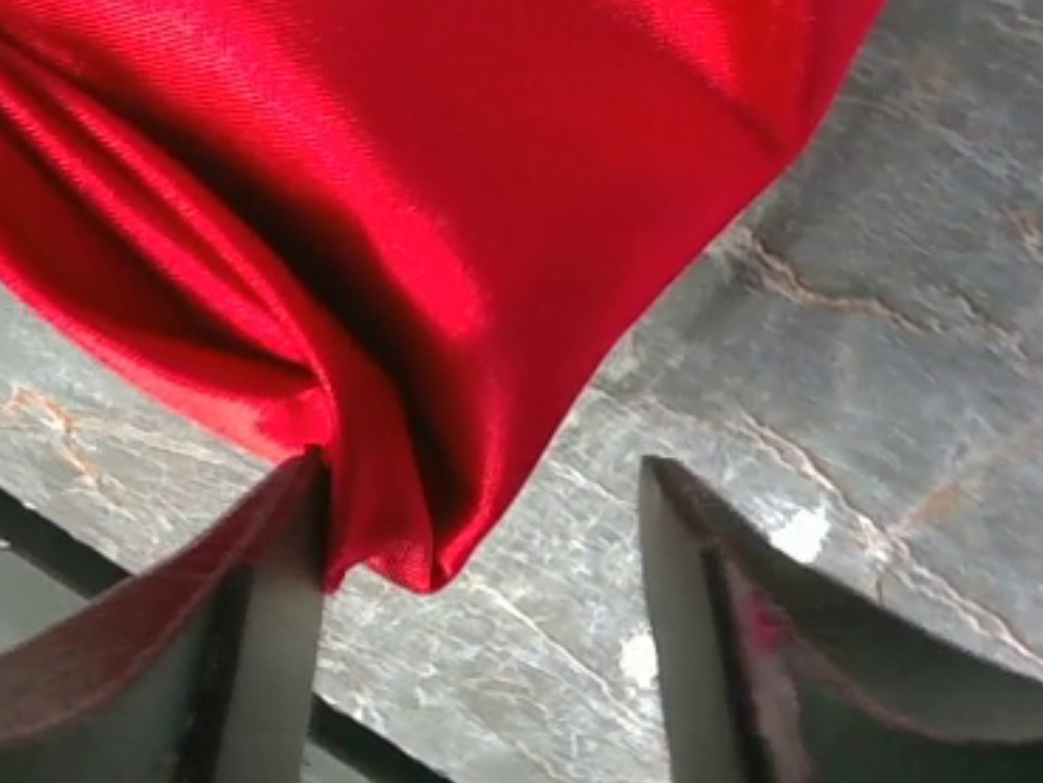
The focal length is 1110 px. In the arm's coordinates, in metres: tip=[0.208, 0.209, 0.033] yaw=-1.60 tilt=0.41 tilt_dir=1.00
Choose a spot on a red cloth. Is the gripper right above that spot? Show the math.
Red cloth: pixel (337, 15)
Where the gripper would land: (483, 482)
Offset right in the picture ≈ -0.022 m
Offset up in the picture ≈ 0.057 m
Picture right, in the arm's axes = (cos(yaw), sin(yaw)) = (cos(-1.60), sin(-1.60)) = (-0.029, -1.000)
Picture up, in the arm's axes = (-sin(yaw), cos(yaw)) = (1.000, -0.029)
Move = offset right × picture right + offset up × picture up = -0.022 × (-0.029, -1.000) + 0.057 × (1.000, -0.029) = (0.058, 0.020) m
Goal = tip + move = (0.208, 0.209) + (0.058, 0.020) = (0.266, 0.229) m
Length of the move = √(0.058² + 0.020²) = 0.061 m
Lined up (within 0.02 m)? 0.061 ≥ 0.02, so no
